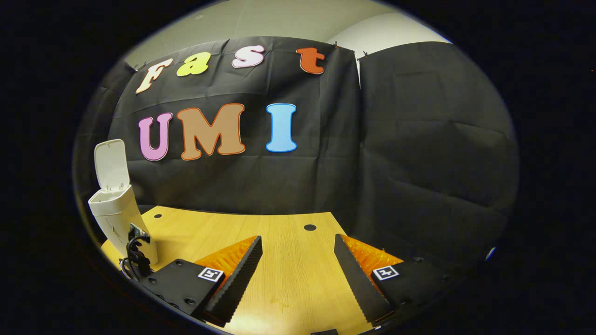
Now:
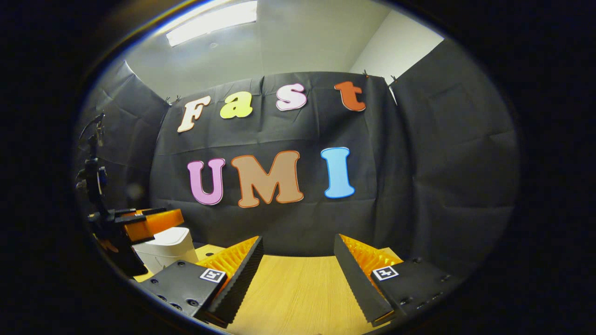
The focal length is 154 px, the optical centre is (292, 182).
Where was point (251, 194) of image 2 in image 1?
[193, 146]
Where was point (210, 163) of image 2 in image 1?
[159, 118]
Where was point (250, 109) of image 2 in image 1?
[206, 66]
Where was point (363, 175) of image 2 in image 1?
[307, 132]
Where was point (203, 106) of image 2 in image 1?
[163, 67]
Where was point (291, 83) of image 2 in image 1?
[253, 45]
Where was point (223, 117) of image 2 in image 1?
[179, 75]
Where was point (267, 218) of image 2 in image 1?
[209, 172]
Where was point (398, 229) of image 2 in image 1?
[340, 193]
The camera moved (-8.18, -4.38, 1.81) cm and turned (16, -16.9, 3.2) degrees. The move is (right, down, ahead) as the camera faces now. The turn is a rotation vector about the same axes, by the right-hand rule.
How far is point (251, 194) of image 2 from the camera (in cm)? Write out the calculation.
Same point in image 1: (193, 146)
Lens distortion: too large to triangulate
Depth ≈ 81.8 cm
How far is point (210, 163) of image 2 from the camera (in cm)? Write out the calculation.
Same point in image 1: (159, 118)
Lens distortion: too large to triangulate
Depth ≈ 82.1 cm
